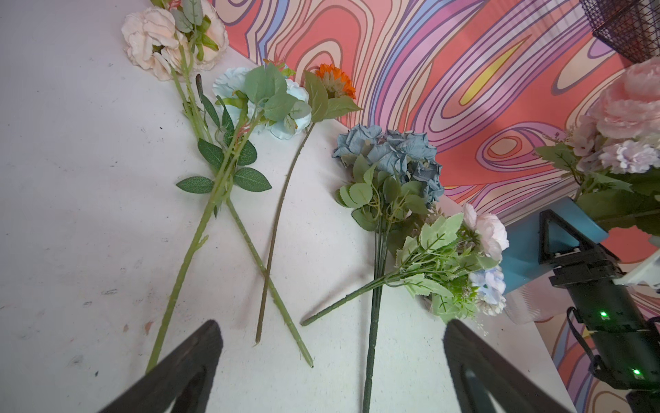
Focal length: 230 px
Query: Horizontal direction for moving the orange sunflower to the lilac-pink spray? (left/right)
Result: right
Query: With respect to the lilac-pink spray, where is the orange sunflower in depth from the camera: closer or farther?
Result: farther
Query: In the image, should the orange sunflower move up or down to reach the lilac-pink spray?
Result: down
